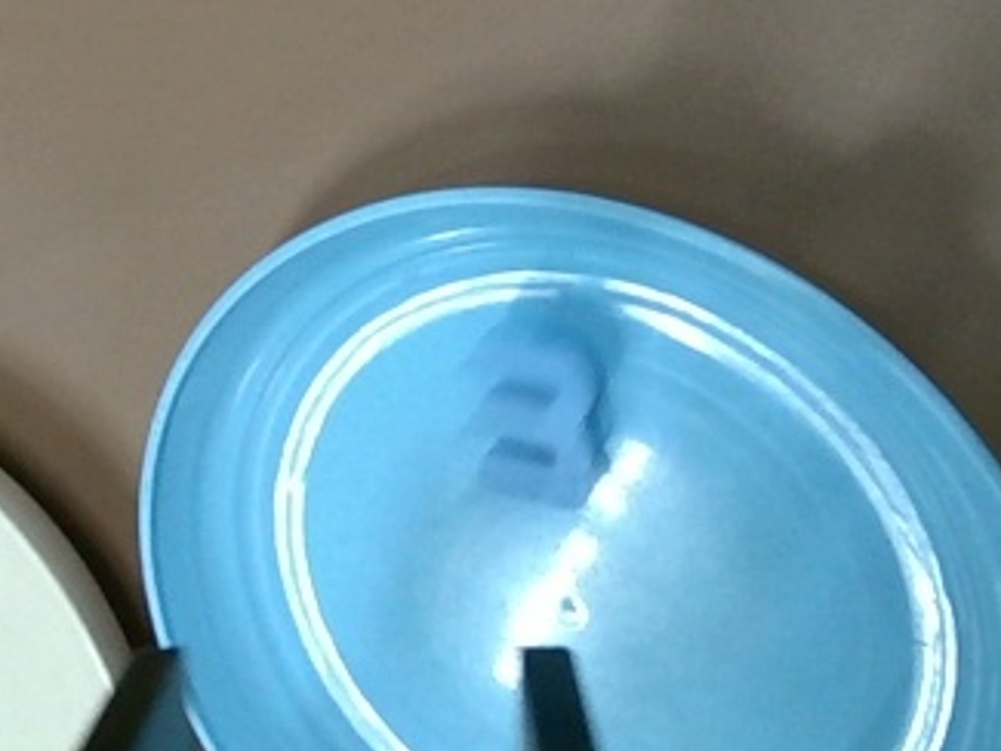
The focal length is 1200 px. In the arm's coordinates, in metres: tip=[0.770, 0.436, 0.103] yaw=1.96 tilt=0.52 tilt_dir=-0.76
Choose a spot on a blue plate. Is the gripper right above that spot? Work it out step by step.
Blue plate: at (494, 420)
Spot straight below the gripper: (578, 438)
Gap right in the image ~ -0.019 m
Gap up in the image ~ -0.001 m
Image right, in the arm's axes = (cos(yaw), sin(yaw)) = (cos(1.96), sin(1.96)) = (-0.379, 0.925)
Image up, in the arm's axes = (-sin(yaw), cos(yaw)) = (-0.925, -0.379)
Move = gap right * image right + gap up * image up = -0.019 * (-0.379, 0.925) + (-0.001) * (-0.925, -0.379) = (0.008, -0.017) m
Target = tip + move = (0.770, 0.436) + (0.008, -0.017) = (0.778, 0.419) m
Length of the move = sqrt(0.008**2 + (-0.017)**2) = 0.019 m
Lined up (within 0.02 m)? 0.019 < 0.02, so yes
